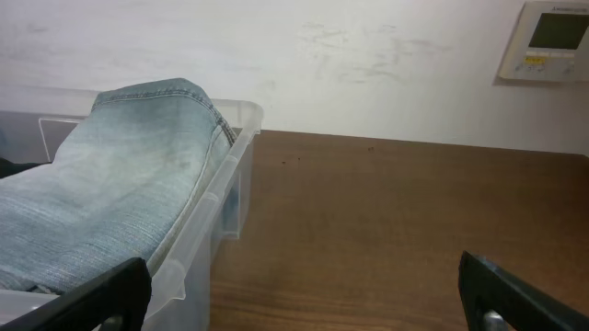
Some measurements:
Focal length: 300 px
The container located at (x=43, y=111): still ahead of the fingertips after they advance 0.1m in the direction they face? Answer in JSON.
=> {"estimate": true}
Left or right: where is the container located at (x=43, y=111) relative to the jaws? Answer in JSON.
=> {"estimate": "left"}
